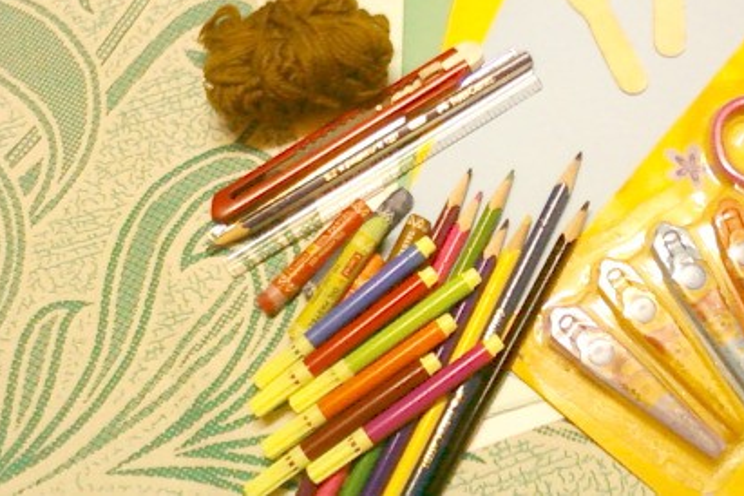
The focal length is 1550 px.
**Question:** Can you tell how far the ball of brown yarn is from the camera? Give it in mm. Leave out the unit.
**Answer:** 729

